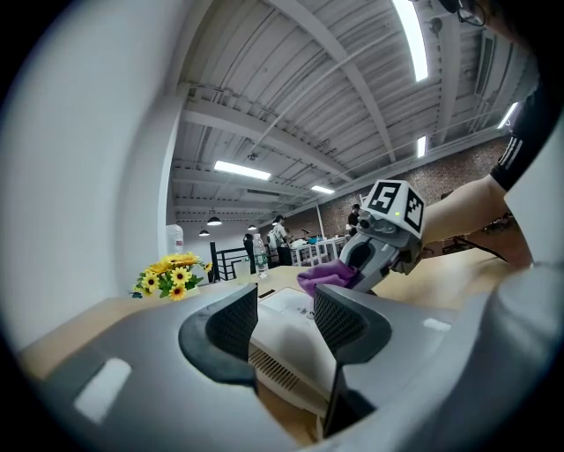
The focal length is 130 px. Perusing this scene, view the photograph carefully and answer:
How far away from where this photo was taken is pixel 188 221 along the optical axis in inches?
187.28

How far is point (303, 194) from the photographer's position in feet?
16.612

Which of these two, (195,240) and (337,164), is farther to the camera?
(195,240)

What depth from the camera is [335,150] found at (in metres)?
3.162

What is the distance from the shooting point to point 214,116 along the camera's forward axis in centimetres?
143.5

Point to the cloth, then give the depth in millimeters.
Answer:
[325, 277], 178 millimeters

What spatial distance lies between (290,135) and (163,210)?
2610mm

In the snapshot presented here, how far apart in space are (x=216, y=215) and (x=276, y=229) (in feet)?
11.058

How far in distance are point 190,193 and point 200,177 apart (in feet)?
4.317

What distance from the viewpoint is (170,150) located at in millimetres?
1100

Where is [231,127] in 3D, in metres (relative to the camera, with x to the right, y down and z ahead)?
(-0.798, -1.472, 1.695)

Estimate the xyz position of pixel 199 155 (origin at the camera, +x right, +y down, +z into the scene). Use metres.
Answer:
(-1.923, -1.561, 2.557)

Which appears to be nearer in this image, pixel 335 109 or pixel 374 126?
pixel 335 109

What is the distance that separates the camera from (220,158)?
2.822 meters

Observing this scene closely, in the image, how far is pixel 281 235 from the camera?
10.550 ft

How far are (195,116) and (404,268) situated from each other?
2368 millimetres

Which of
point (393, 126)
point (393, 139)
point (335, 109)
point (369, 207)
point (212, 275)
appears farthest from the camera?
point (212, 275)

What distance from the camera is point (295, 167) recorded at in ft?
12.111
